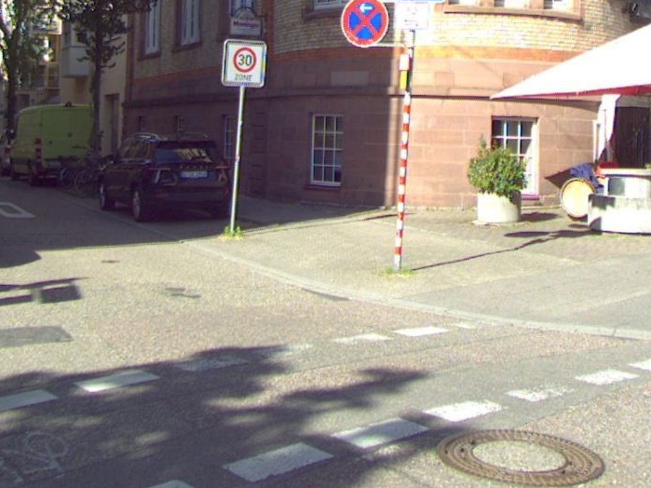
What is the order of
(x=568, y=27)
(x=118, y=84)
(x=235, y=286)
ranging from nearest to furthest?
(x=235, y=286) → (x=568, y=27) → (x=118, y=84)

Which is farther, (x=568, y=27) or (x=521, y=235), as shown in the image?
(x=568, y=27)

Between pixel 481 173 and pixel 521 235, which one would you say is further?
pixel 481 173

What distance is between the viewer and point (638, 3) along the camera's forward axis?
19.9 meters

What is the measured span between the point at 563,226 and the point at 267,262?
17.9 feet

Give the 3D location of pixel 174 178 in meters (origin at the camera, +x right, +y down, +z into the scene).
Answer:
(-2.72, -1.13, 16.50)

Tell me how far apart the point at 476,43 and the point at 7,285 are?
11.5 m

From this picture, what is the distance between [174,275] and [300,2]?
11.1m

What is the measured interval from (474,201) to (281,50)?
571cm

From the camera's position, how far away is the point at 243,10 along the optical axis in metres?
20.9

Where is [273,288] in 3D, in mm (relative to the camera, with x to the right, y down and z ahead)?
(-532, 422, 9477)

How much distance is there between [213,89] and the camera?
24.9 m

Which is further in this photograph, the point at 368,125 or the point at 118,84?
the point at 118,84

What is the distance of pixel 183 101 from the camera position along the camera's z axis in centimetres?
2698

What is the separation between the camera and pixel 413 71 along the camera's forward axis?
59.5ft

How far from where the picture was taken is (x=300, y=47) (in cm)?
1978

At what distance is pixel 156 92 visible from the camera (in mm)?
29721

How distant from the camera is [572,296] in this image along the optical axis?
951 centimetres

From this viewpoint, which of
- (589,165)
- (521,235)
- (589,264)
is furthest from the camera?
(589,165)

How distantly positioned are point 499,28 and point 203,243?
7.96m

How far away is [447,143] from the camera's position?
18.1 meters

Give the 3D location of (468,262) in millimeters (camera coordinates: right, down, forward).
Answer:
(1751, 200, 11506)

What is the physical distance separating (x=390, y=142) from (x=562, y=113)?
3435mm
